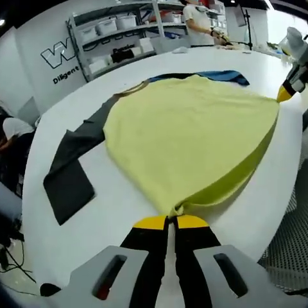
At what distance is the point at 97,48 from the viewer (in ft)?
5.959

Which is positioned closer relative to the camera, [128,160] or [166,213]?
[166,213]

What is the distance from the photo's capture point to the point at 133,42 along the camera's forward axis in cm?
214.5

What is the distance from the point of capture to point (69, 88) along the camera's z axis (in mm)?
1914

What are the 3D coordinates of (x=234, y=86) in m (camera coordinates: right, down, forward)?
(0.229, -0.197, 0.310)

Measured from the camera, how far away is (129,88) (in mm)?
450

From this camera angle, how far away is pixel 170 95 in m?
0.321

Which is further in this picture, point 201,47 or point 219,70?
point 201,47

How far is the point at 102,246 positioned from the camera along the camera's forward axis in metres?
0.127

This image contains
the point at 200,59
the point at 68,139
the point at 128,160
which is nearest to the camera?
the point at 128,160

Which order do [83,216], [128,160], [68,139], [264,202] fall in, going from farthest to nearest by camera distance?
1. [68,139]
2. [128,160]
3. [83,216]
4. [264,202]

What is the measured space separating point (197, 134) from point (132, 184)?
12.7cm

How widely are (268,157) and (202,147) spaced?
0.107m

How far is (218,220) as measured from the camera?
0.399 feet

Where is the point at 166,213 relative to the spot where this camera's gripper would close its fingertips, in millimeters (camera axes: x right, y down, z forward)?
(3, 14, 12)

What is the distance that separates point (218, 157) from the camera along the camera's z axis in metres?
0.173

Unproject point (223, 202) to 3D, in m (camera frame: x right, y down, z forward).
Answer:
(0.077, 0.055, 0.132)

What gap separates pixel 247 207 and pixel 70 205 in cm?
24.4

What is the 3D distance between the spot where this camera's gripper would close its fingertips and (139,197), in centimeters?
4.9

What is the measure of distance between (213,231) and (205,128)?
0.539ft

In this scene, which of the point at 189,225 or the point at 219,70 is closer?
the point at 189,225

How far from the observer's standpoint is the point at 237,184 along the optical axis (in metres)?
0.136

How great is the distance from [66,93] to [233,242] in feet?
9.000

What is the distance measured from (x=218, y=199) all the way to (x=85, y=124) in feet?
1.130

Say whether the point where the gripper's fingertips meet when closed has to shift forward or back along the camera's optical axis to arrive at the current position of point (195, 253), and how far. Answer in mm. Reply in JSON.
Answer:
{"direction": "back", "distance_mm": 71}

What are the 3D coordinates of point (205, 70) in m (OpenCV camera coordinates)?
(0.202, -0.347, 0.456)

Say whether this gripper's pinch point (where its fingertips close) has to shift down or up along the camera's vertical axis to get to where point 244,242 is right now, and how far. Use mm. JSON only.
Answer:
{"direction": "down", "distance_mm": 42}
